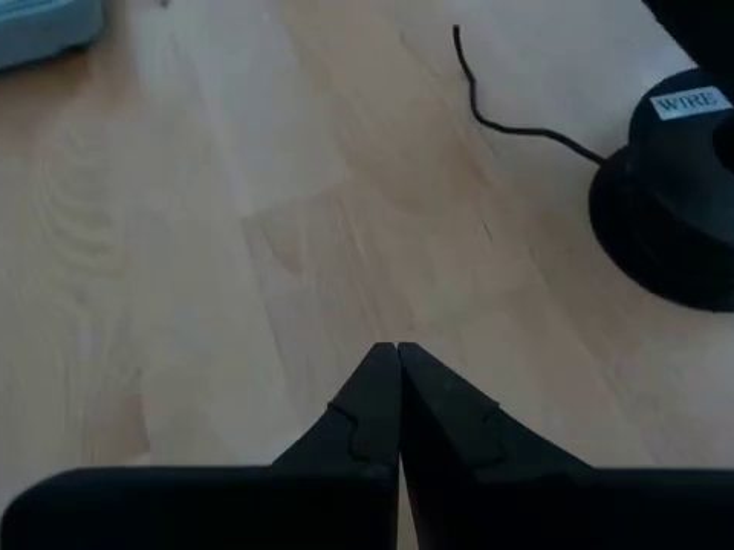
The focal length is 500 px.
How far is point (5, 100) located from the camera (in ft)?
0.69

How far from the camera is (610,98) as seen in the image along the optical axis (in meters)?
0.20

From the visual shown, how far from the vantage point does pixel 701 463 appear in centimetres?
13.8

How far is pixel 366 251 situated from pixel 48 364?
0.358 feet

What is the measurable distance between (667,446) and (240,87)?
198mm

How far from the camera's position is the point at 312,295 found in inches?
6.45

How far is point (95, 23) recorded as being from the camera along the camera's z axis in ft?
0.69

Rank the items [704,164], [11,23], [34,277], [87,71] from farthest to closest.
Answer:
[87,71], [11,23], [34,277], [704,164]

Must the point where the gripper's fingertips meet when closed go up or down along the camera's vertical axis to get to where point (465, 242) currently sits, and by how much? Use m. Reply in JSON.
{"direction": "up", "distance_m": 0.030}

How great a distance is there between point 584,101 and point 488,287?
93 mm

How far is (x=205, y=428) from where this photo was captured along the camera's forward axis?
145mm

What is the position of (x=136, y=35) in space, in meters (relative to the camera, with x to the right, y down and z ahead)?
(-0.106, -0.110, 0.224)

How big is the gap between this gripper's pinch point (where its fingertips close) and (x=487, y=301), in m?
0.06

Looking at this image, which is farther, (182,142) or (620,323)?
(182,142)

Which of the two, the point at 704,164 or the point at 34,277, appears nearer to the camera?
the point at 704,164

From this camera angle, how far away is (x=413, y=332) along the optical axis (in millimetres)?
157

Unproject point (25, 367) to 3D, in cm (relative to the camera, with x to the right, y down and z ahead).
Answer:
(-11.0, 3.0, 15.5)

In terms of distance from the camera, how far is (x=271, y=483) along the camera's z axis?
0.04 m

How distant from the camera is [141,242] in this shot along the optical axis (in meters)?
0.17

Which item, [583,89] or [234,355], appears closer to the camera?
[234,355]

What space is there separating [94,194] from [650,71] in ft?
0.74

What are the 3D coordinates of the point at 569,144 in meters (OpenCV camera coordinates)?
(0.076, -0.049, 0.188)

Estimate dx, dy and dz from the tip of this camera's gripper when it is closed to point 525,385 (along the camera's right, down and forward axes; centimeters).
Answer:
(4.0, 1.4, 3.9)

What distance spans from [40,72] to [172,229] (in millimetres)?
113

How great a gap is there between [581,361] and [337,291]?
78mm

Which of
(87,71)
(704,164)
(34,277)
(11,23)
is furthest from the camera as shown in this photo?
(87,71)

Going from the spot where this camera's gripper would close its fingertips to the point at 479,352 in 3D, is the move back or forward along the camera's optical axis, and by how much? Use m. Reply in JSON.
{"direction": "forward", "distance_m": 0.044}
